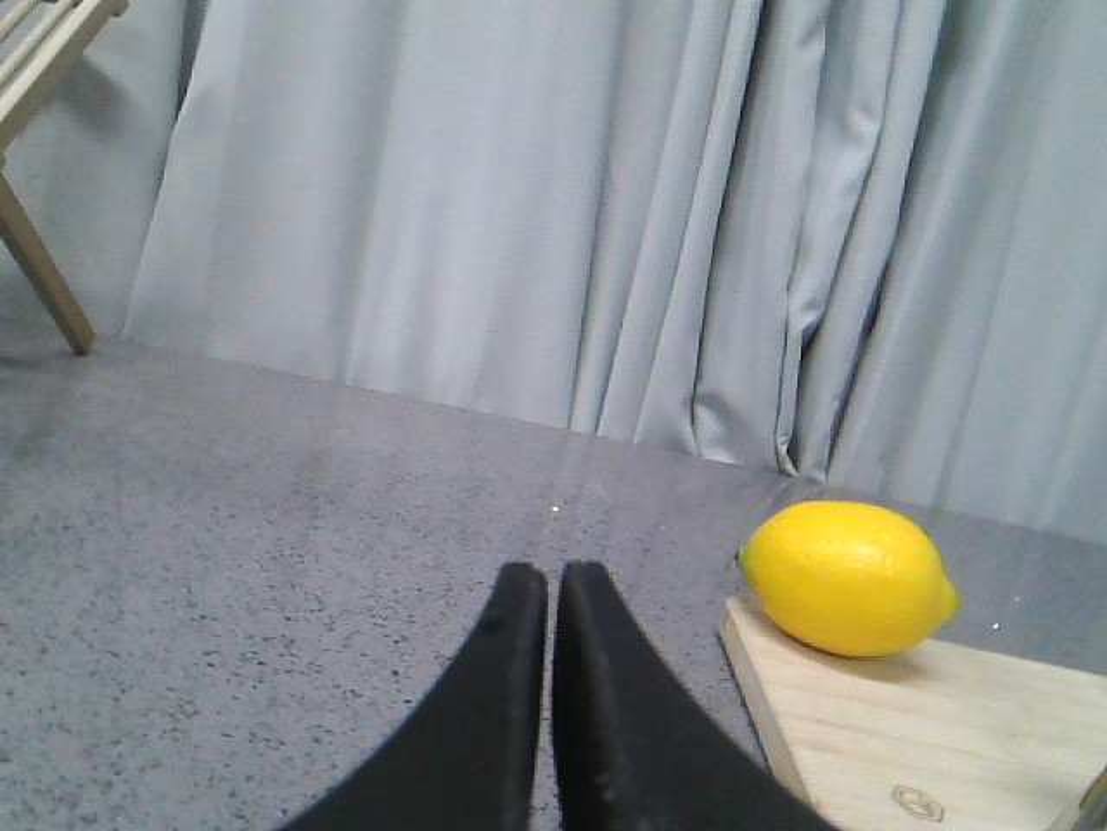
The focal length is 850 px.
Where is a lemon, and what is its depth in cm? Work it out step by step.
Position in the image: (848, 575)
Opposite edges: (774, 623), (923, 531)
Size in pixels = sqrt((923 - 774)^2 + (623 - 531)^2) = 175 px
Physical size ≈ 7.5 cm
Distance from the camera = focal length * physical size / size in pixels = 850 * 7.5 / 175 = 36.4 cm
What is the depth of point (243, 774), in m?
0.260
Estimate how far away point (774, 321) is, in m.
0.708
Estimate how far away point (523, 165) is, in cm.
68.8
